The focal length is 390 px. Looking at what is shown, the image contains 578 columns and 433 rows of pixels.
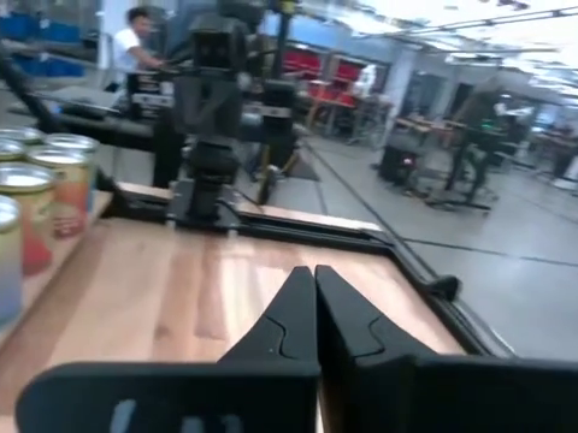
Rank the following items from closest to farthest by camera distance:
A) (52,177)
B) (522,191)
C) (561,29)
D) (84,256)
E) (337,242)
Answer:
(52,177)
(84,256)
(337,242)
(561,29)
(522,191)

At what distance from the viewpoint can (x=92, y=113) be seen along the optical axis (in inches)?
38.73

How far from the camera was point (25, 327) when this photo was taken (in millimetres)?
375

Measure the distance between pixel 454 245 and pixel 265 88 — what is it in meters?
3.513

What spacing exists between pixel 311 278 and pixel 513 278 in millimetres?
3554

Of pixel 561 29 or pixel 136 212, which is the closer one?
pixel 136 212

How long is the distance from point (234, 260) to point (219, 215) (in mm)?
116

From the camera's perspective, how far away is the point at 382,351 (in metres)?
0.061

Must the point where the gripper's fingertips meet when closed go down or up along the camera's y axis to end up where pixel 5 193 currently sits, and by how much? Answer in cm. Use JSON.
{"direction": "up", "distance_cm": 4.1}

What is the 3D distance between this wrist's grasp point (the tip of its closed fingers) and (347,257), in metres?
0.621

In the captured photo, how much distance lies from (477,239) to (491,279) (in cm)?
89.5

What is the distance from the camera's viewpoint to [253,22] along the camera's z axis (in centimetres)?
45.2

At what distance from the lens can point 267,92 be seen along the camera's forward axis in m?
0.416

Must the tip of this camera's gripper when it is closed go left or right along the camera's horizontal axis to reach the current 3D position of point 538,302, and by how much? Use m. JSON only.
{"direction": "right", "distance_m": 1.761}

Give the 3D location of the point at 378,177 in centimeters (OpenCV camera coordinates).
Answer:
(120.9, -52.9, 535.6)

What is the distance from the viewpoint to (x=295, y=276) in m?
0.095

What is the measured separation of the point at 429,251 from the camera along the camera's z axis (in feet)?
10.761

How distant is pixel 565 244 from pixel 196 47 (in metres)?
5.060

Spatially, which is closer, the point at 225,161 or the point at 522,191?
the point at 225,161

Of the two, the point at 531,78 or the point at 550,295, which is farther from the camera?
the point at 531,78

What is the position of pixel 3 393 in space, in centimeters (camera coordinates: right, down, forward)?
(-23.5, 14.6, 30.3)

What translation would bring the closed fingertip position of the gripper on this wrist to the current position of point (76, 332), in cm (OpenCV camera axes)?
(-22.4, 10.1, 27.7)

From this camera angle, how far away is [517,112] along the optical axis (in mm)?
5149

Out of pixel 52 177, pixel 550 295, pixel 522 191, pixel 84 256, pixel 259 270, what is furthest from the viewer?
pixel 522 191

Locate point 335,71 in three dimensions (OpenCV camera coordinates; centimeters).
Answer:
(60.6, -192.2, 519.4)

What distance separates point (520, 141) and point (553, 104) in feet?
2.232

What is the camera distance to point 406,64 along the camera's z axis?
5121 mm
